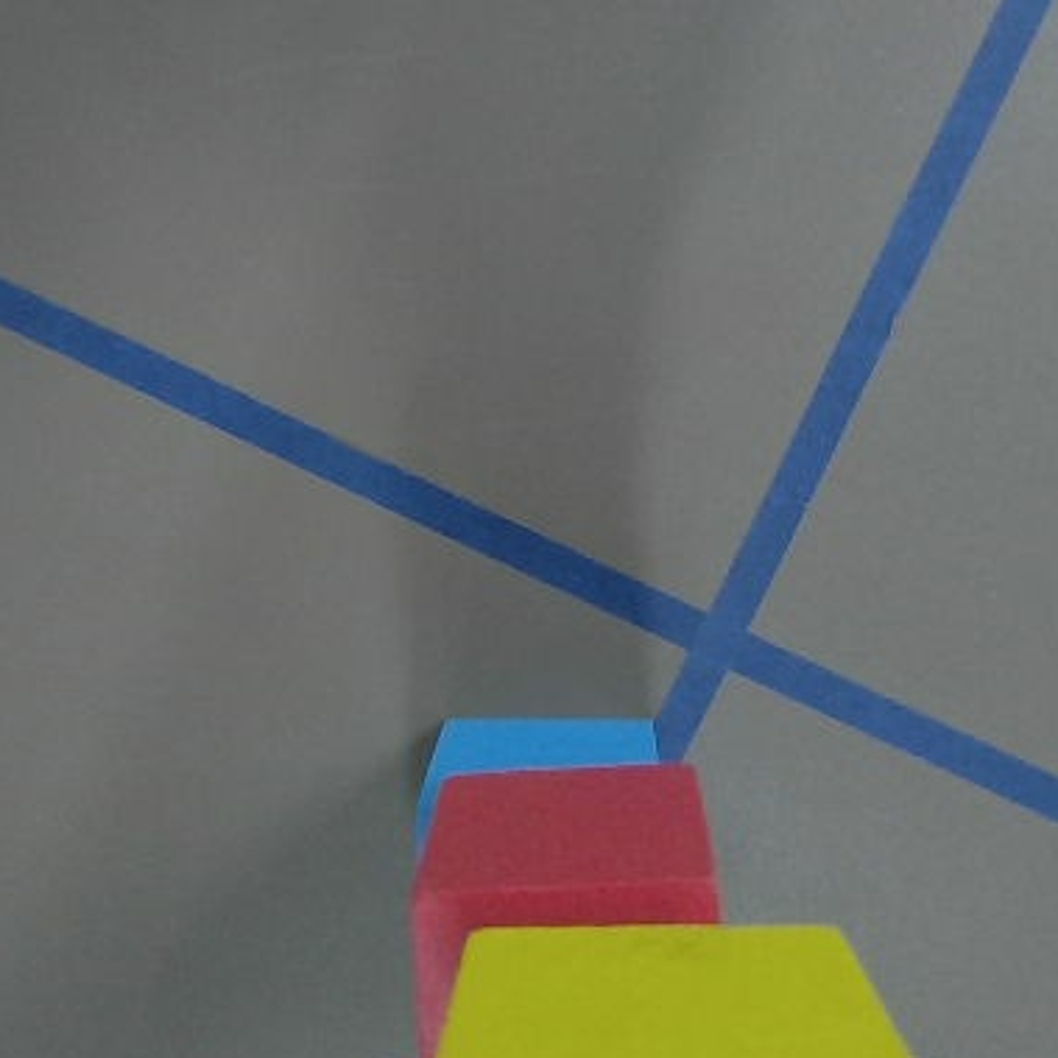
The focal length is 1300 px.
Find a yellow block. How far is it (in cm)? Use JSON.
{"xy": [671, 1011], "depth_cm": 14.5}
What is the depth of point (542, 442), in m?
0.30
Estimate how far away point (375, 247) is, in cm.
29.3
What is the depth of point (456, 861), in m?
0.21
